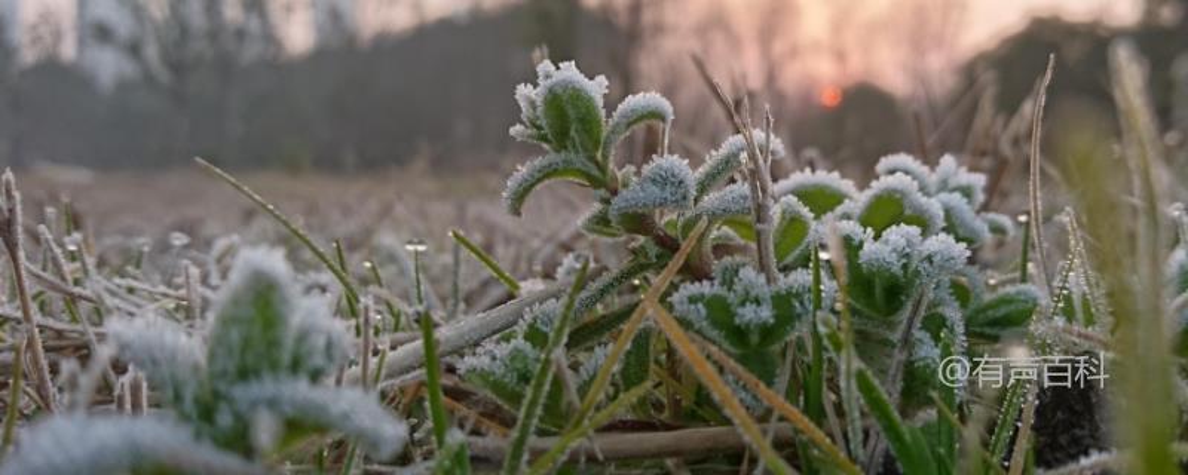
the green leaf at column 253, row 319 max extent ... 1.1 centimeters
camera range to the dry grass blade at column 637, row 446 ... 17.3 centimeters
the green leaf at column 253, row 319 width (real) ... 0.6 centimeters
